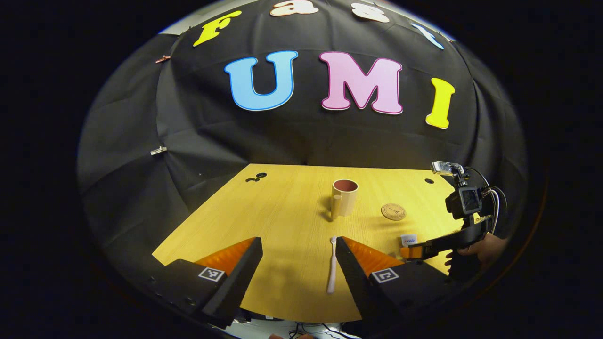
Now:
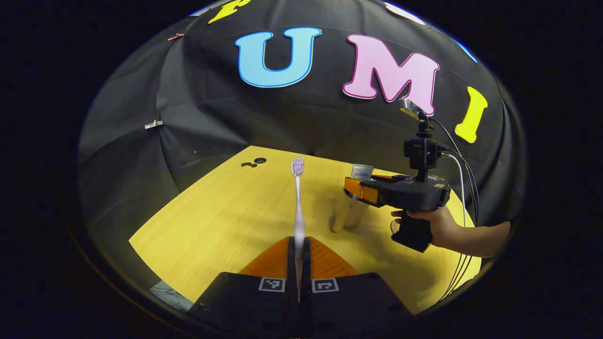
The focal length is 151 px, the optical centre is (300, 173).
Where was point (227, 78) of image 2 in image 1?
[221, 103]
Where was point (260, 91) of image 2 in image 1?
[253, 113]
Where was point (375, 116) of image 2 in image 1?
[352, 123]
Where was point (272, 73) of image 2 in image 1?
[262, 97]
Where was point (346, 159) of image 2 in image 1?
[334, 164]
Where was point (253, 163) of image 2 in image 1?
[256, 177]
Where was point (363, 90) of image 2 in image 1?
[339, 103]
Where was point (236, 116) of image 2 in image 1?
[234, 138]
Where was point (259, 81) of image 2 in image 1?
[252, 105]
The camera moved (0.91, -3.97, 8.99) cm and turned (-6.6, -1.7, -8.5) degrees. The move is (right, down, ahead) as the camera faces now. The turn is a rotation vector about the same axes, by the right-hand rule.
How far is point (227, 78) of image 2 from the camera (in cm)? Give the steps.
Same point in image 1: (221, 103)
Lens distortion: too large to triangulate
Depth by eye ~ 44.7 cm
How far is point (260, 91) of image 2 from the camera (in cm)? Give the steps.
Same point in image 1: (253, 113)
Lens distortion: too large to triangulate
Depth by eye ~ 48.2 cm
